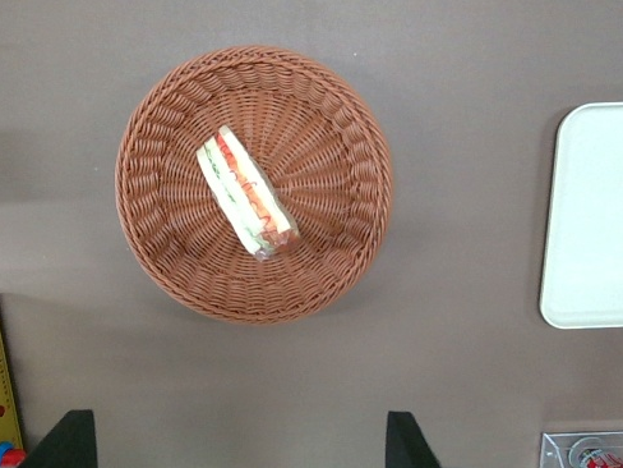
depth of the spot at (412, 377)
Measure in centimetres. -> The distance from the camera to the spot at (412, 377) is 63.6cm.
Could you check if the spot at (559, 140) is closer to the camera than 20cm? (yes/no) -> No.
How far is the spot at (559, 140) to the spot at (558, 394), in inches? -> The Euclidean distance from the spot at (559, 140) to the spot at (558, 394) measures 12.8in.
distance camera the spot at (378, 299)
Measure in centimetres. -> From the lens, the spot at (378, 299) is about 61.1cm away.
